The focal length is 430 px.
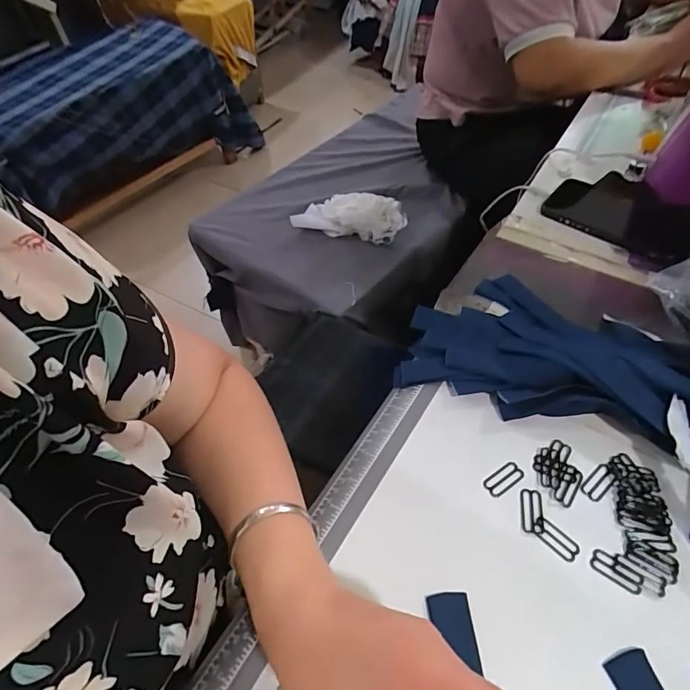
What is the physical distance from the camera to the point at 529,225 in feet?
1.765

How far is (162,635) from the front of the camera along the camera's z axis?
0.237m

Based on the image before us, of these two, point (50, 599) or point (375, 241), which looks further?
point (375, 241)

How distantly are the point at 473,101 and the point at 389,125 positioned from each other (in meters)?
0.324

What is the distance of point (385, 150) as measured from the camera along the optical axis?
119.9 centimetres

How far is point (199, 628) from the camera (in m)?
0.336

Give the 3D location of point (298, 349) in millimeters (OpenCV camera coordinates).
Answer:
(-88, 9, 823)

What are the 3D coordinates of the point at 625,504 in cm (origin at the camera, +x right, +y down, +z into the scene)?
(21.0, 12.0, 32.6)

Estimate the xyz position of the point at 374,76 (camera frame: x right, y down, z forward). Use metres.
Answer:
(0.160, -1.468, 2.367)

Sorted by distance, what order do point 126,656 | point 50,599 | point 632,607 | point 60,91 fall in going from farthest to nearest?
point 60,91 → point 632,607 → point 126,656 → point 50,599

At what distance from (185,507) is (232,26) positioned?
1.777 metres

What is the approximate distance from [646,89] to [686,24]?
146 mm

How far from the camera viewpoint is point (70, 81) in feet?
4.481

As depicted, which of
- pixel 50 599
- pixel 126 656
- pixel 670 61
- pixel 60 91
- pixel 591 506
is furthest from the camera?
pixel 60 91

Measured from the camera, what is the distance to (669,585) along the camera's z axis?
0.293 m

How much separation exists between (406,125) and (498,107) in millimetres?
311

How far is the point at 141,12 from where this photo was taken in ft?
4.942

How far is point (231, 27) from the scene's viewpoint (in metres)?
1.525

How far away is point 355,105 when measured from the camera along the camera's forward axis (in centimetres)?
232.5

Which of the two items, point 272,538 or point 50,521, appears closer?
point 50,521

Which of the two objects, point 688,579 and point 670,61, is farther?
point 670,61

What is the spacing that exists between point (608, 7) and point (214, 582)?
1.302 m

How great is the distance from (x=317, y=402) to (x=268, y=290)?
334mm
